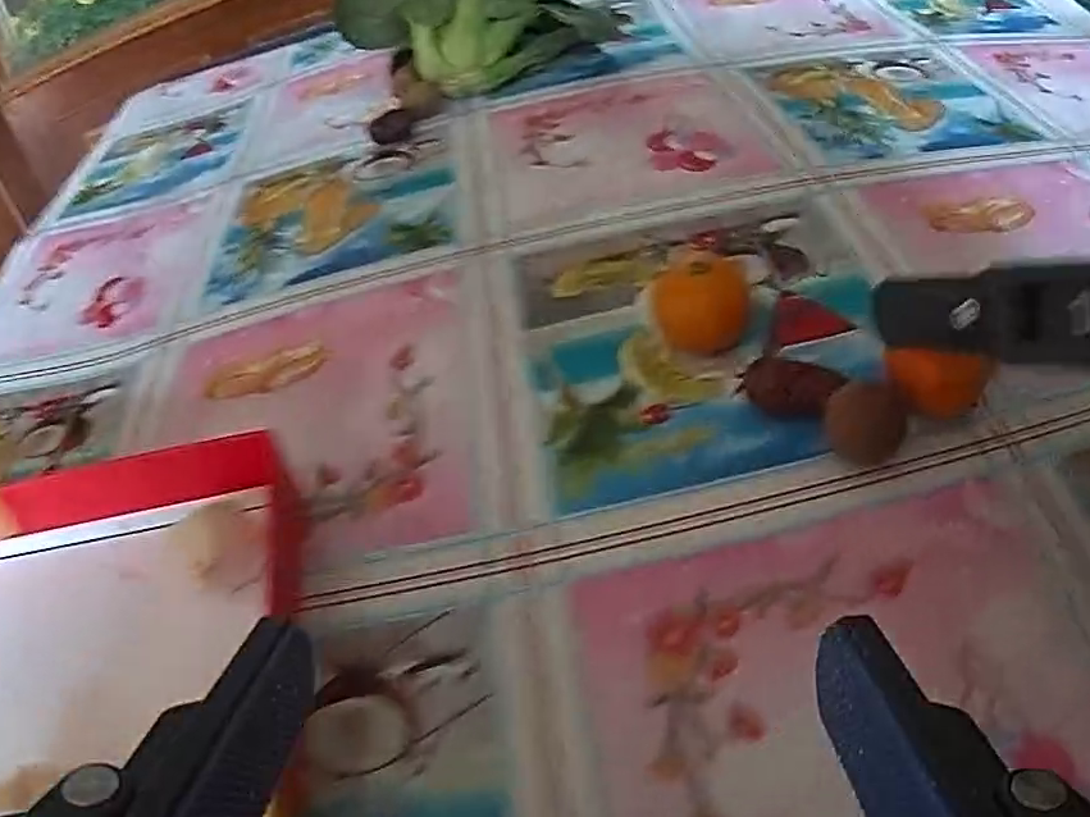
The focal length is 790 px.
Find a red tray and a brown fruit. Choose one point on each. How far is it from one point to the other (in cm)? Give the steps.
Red tray: at (18, 497), depth ≈ 21.0 cm
Brown fruit: at (865, 420), depth ≈ 19.3 cm
Gap across the image ≈ 25.4 cm
Depth gap = 21.0 - 19.3 = 1.7 cm
Distance = √(gap across the image² + depth gap²) = √(25.4² + 1.7²) = 25.5 cm
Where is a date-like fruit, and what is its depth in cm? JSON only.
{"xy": [784, 386], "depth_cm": 21.4}
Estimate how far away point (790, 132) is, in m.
0.333
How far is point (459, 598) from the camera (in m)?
0.198
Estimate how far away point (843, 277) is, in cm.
25.9
